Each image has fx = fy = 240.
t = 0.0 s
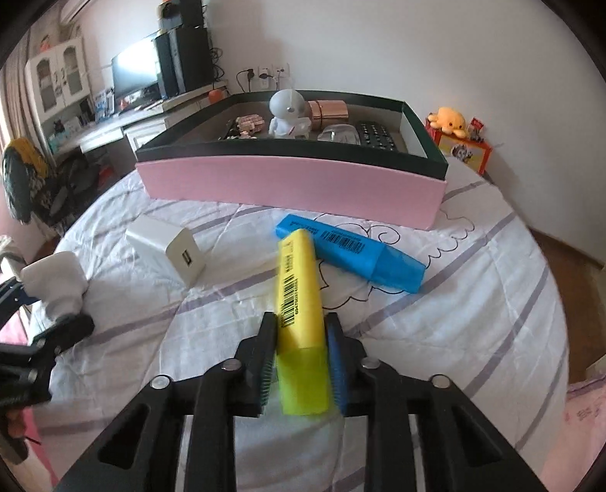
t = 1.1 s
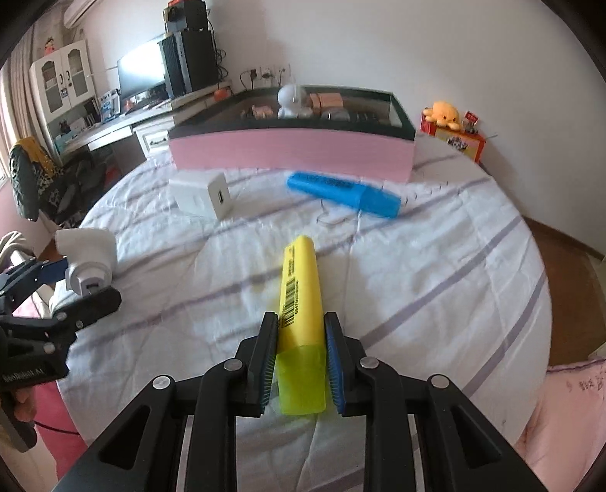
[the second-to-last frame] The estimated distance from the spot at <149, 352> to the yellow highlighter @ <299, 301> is 9 centimeters.
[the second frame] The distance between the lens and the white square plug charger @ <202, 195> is 17 centimeters.
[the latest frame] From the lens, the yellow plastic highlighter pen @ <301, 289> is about 12 centimeters away.
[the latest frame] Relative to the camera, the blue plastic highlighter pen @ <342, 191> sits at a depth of 18 centimeters.
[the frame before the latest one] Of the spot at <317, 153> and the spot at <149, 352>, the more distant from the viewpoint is the spot at <317, 153>.
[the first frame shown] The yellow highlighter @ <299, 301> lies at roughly 11 centimeters from the camera.
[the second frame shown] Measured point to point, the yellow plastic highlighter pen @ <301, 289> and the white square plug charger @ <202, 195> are 11 centimeters apart.
